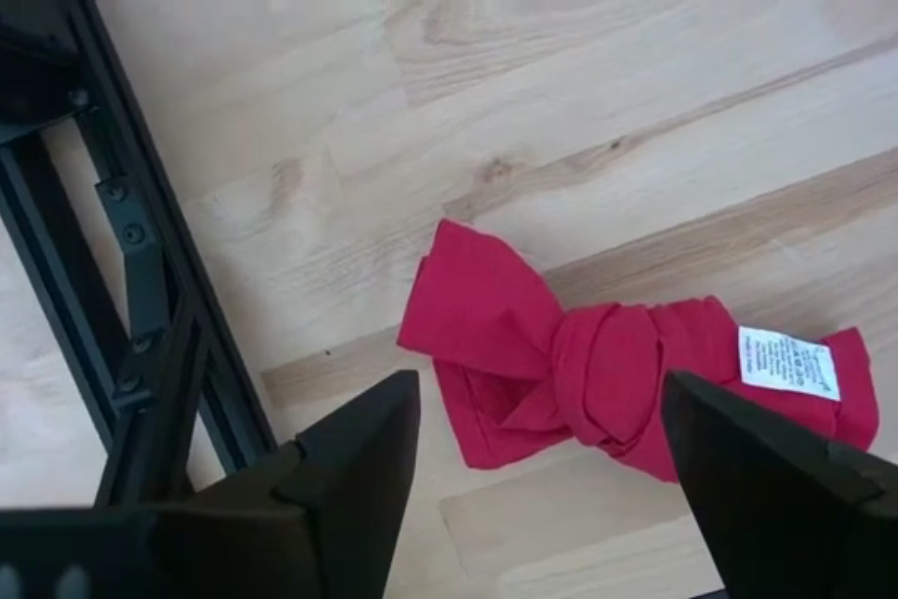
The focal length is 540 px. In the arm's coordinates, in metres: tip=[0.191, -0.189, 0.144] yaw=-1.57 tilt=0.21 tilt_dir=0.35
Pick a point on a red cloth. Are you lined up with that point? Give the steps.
Red cloth: at (549, 373)
Going straight down, the gripper lands at: (542, 306)
Gap right in the picture ≈ 0.003 m
Gap up in the picture ≈ -0.028 m
Picture right, in the arm's axes = (cos(yaw), sin(yaw)) = (cos(-1.57), sin(-1.57)) = (0.001, -1.000)
Picture up, in the arm's axes = (-sin(yaw), cos(yaw)) = (1.000, 0.001)
Move = gap right * picture right + gap up * picture up = 0.003 * (0.001, -1.000) + (-0.028) * (1.000, 0.001) = (-0.028, -0.003) m
Goal = tip + move = (0.191, -0.189) + (-0.028, -0.003) = (0.163, -0.192) m
Distance to move = sqrt((-0.028)^2 + (-0.003)^2) = 0.028 m
Lined up (within 0.02 m)? 0.028 >= 0.02, so no
